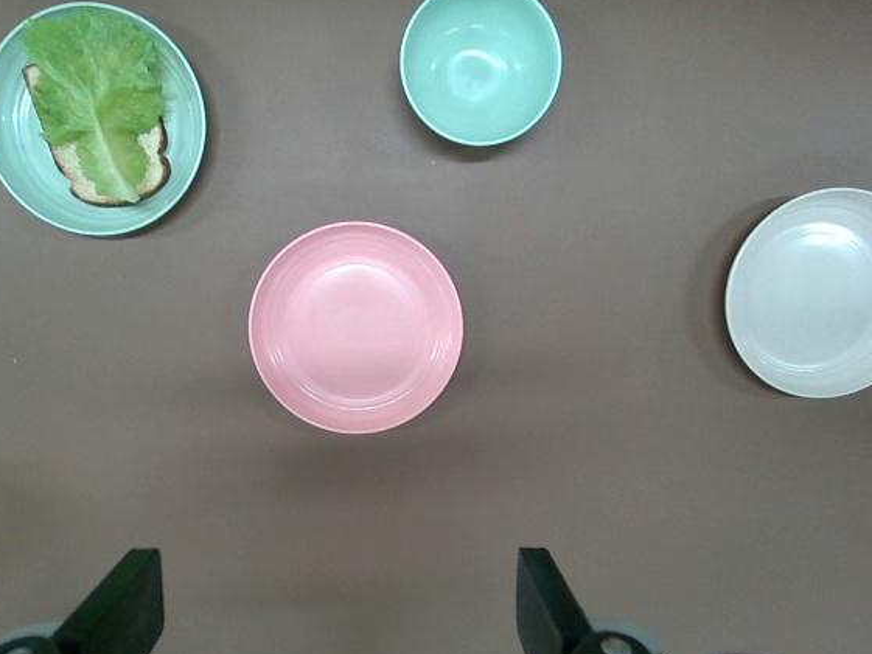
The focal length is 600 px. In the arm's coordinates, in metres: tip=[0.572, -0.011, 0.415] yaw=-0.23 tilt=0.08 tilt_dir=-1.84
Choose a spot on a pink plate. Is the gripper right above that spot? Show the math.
Pink plate: pixel (355, 308)
Spot straight below the gripper: (370, 326)
Error right in the picture ≈ -0.014 m
Error up in the picture ≈ 0.017 m
Picture right, in the arm's axes = (cos(yaw), sin(yaw)) = (cos(-0.23), sin(-0.23)) = (0.974, -0.228)
Picture up, in the arm's axes = (-sin(yaw), cos(yaw)) = (0.228, 0.974)
Move = error right · picture right + error up · picture up = -0.014 · (0.974, -0.228) + 0.017 · (0.228, 0.974) = (-0.010, 0.020) m
New position = tip + move = (0.572, -0.011) + (-0.010, 0.020) = (0.562, 0.009) m
Length of the move = √((-0.010)² + 0.020²) = 0.022 m
Lined up (within 0.02 m)? 0.022 ≥ 0.02, so no
